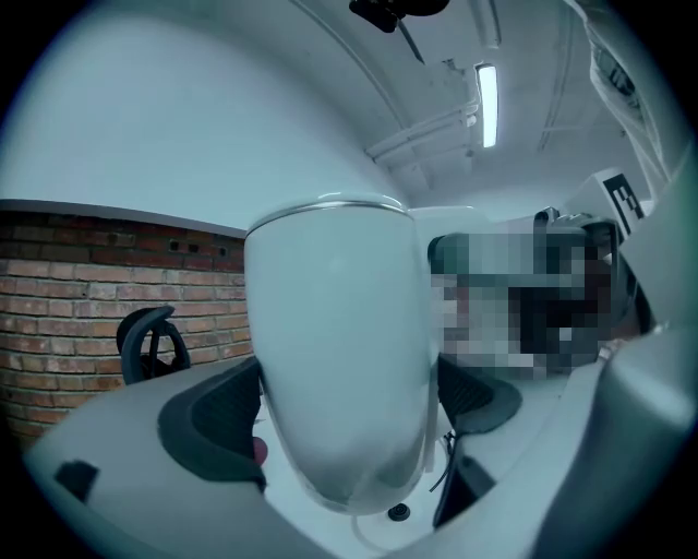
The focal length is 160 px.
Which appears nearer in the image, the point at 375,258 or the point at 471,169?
the point at 375,258

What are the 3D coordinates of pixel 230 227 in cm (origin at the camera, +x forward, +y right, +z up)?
(48.9, -41.7, 17.5)

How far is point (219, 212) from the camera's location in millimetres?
455

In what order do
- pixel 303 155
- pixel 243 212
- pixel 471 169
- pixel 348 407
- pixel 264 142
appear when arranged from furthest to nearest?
pixel 471 169, pixel 303 155, pixel 264 142, pixel 243 212, pixel 348 407

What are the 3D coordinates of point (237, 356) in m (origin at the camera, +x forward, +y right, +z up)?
(0.543, -0.449, -0.316)

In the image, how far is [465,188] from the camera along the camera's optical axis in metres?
2.490

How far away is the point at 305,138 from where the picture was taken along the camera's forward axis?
0.847 m

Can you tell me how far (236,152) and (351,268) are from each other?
0.814m

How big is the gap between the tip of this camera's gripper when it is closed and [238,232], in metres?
0.643

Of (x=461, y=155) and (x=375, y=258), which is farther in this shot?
(x=461, y=155)

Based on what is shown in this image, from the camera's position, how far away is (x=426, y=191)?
2.913m

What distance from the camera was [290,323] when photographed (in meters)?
0.068

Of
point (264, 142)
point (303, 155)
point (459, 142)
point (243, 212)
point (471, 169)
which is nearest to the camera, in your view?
point (243, 212)

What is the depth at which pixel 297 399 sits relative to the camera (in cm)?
7.0

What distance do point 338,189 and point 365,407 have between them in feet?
3.961

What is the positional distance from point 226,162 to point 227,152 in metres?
0.052

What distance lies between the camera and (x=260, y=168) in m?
0.590

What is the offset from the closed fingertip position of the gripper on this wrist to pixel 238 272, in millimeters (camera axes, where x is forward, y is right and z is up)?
(499, -474, 75)

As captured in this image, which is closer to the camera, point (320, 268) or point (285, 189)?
point (320, 268)

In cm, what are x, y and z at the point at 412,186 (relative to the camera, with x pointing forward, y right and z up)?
(280.0, 120.8, 175.4)

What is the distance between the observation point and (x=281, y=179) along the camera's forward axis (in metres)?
0.684

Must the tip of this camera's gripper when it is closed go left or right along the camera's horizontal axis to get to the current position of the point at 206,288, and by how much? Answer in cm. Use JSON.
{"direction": "left", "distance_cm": 54.2}

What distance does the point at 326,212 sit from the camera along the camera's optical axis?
0.067 m

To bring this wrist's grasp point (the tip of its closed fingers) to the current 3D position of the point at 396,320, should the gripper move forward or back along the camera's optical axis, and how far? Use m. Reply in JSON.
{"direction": "back", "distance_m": 0.038}

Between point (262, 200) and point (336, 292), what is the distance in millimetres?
718

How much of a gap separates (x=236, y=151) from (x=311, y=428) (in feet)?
2.828

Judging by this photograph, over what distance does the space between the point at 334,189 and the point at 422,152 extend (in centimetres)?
203.4
